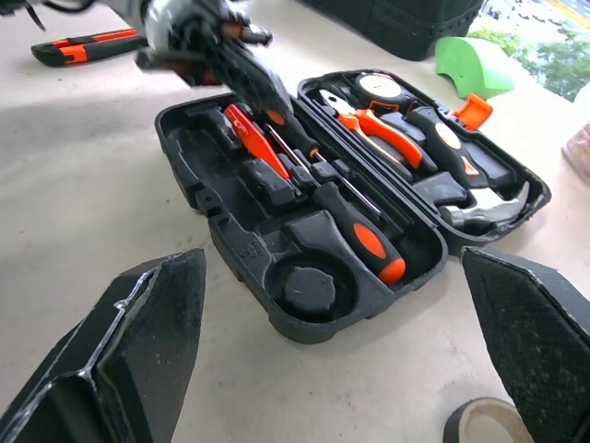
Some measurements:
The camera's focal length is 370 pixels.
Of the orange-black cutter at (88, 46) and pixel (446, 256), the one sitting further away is the orange-black cutter at (88, 46).
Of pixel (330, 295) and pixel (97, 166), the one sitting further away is pixel (97, 166).
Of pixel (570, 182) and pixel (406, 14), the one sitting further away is pixel (406, 14).
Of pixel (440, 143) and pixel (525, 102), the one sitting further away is pixel (525, 102).
